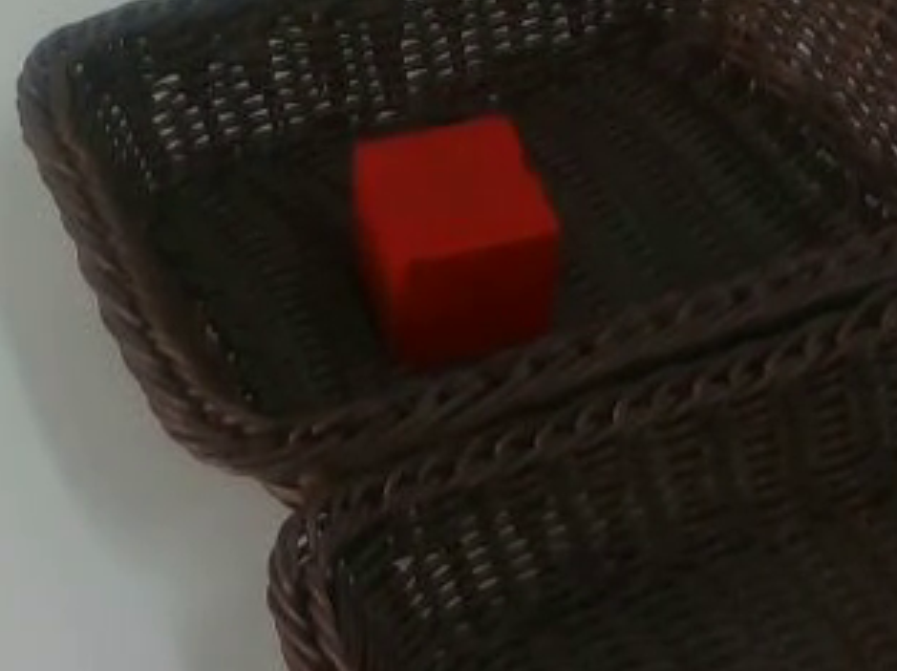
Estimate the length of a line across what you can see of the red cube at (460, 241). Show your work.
Actual span ≈ 5.9 cm
Endpoints: (362, 260), (557, 224)
Apparent span = √((557 − 362)² + (260 − 224)²) = 198 px
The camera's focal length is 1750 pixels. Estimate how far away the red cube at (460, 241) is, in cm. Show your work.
Depth = focal length × actual span / apparent span = 1750 × 5.9 / 198 = 52.1 cm
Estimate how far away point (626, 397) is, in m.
0.474
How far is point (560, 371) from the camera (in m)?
0.472
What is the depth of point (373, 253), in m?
0.521
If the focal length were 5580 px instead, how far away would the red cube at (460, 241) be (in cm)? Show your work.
Depth = focal length × actual span / apparent span = 5580 × 5.9 / 198 = 166.3 cm
